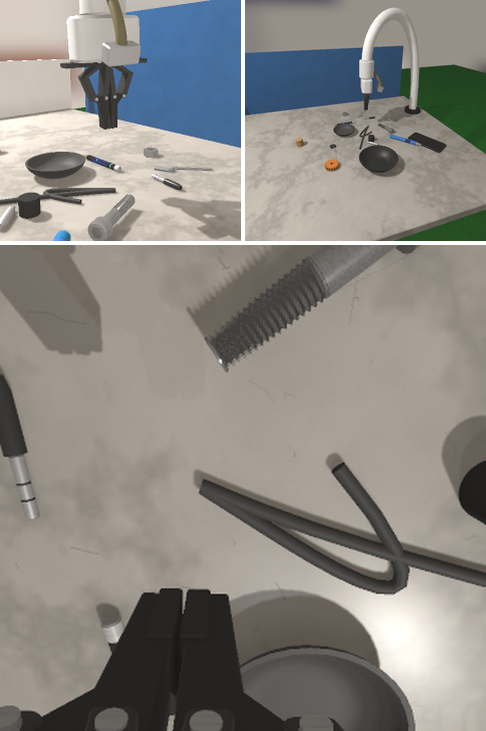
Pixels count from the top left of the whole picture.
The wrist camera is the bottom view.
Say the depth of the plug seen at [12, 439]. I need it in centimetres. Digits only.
17.9
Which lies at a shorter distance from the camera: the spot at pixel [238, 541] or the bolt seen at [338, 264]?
bolt seen at [338, 264]
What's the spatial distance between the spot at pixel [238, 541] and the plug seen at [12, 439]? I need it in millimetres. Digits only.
108
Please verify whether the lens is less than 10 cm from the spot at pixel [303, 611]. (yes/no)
No.
